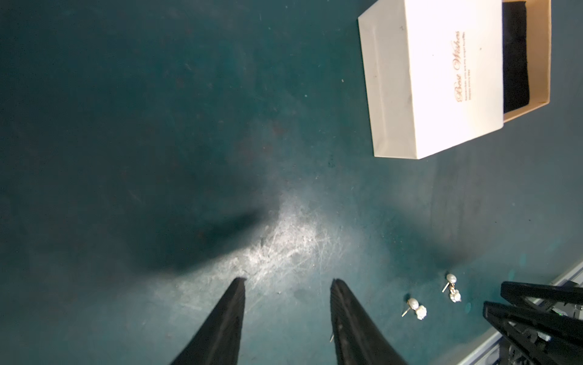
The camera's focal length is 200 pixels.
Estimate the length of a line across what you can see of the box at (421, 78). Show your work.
Physical size ~ 9.5 cm
Opposite edges: (365, 79), (502, 77)
Size in pixels = sqrt((502 - 365)**2 + (79 - 77)**2) = 137 px
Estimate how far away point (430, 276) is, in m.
0.196
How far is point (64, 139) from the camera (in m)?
0.092
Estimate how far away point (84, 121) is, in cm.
9.3
